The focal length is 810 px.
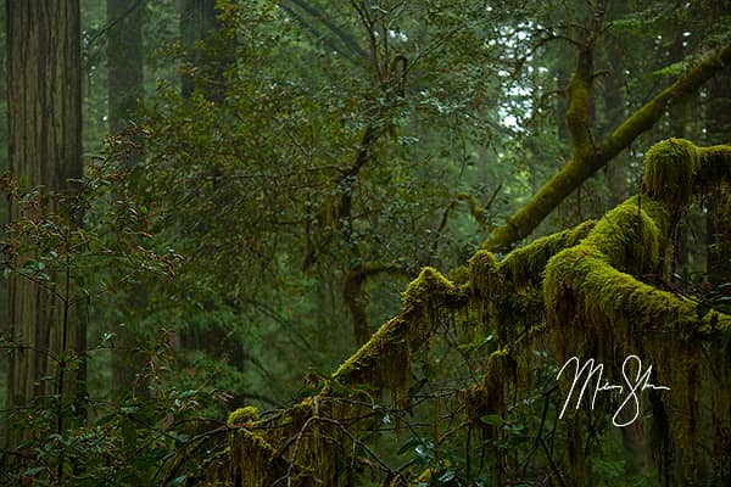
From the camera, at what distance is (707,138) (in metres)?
9.59

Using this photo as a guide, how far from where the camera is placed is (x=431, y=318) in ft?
11.6

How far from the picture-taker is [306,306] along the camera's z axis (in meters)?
14.3

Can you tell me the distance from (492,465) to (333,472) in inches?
34.6

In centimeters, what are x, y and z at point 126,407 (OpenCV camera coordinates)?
(-107, 73, 361)

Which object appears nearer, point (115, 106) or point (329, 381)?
point (329, 381)

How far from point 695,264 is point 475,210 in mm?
7632

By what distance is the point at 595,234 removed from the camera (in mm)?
3084

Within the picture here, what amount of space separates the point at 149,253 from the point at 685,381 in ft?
10.3

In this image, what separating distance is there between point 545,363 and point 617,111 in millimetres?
8079

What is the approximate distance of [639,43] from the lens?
1342 centimetres

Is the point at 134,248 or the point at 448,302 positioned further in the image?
the point at 134,248

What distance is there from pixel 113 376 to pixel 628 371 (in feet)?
37.1

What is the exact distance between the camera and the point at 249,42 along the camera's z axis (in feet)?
31.1

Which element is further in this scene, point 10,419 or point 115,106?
point 115,106

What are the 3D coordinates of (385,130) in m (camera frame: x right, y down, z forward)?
(0.21, -1.19, 8.52)

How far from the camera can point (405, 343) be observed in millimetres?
3512

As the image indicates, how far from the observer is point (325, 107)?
8758 millimetres

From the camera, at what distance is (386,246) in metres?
8.50

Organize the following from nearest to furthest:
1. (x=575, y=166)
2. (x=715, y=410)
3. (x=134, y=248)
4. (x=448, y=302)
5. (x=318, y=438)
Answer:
(x=715, y=410) → (x=318, y=438) → (x=448, y=302) → (x=134, y=248) → (x=575, y=166)

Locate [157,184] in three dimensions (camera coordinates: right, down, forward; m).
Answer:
(-2.29, -0.65, 8.91)

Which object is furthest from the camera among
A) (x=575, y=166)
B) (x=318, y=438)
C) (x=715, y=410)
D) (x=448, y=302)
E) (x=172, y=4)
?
(x=172, y=4)

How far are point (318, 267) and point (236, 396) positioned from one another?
2.37 meters
